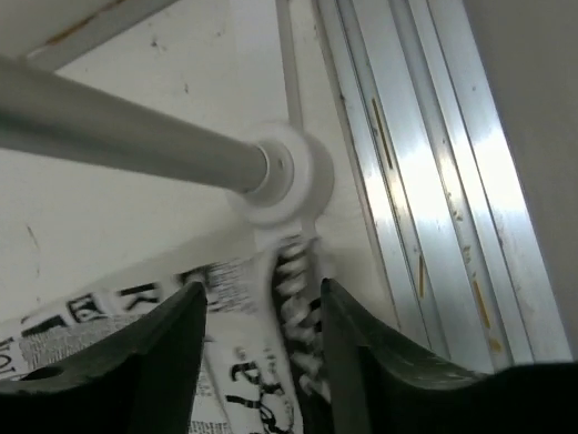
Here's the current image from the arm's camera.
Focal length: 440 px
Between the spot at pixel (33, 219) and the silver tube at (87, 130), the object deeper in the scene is the spot at pixel (33, 219).
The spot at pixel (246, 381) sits 25.2 centimeters from the camera.
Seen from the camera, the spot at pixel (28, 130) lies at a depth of 11.0 centimeters.
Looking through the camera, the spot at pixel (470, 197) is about 23.4 centimeters away.
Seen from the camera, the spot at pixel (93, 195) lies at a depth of 32.2 centimeters.
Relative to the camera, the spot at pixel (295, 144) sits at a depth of 22.5 centimeters.
